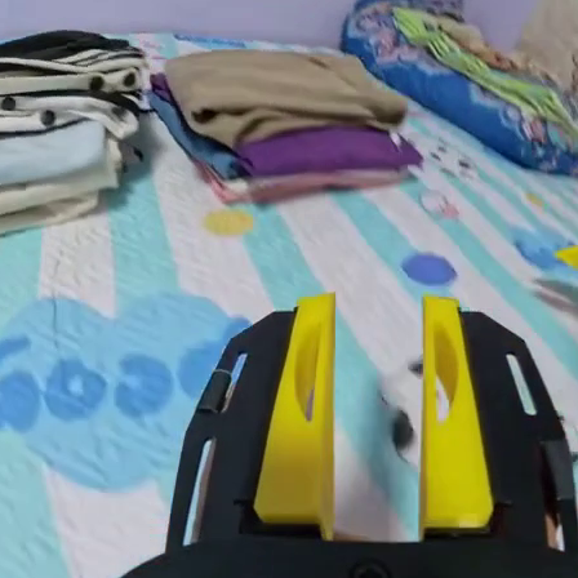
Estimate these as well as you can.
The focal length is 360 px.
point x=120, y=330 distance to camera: 0.306 m
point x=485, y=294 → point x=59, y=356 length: 0.471 m
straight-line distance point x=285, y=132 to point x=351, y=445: 0.379 m
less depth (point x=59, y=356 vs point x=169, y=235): point x=59, y=356
